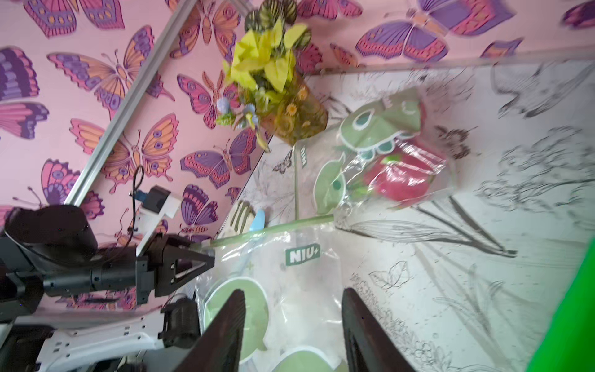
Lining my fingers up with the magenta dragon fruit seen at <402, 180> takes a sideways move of 6.5 inches right.
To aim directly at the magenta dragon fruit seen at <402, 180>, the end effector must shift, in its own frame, down.
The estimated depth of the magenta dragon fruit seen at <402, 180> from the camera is 12.5 inches.
